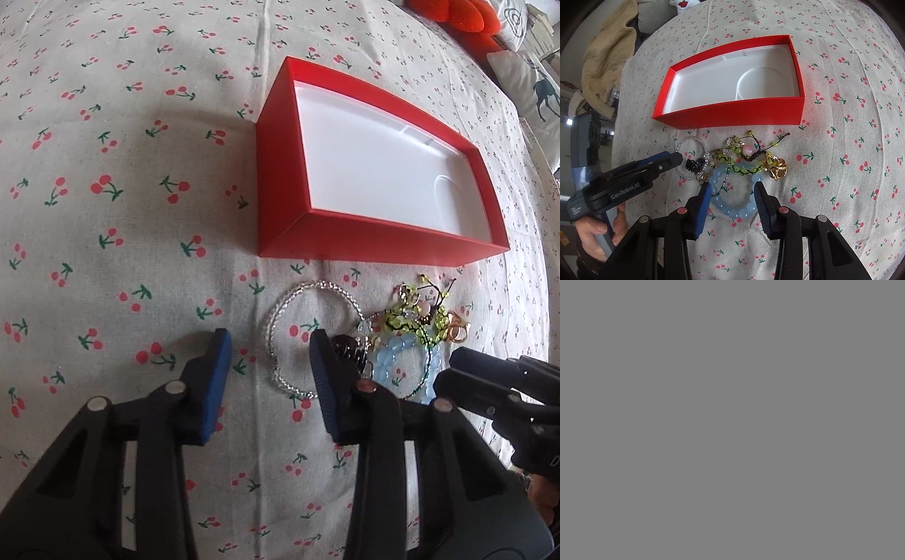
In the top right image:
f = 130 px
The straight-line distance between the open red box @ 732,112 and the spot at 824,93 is 5 in.
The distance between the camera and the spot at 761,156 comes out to 6 in.
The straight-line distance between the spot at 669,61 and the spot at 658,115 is 8 in.
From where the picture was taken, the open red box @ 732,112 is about 5 in away.
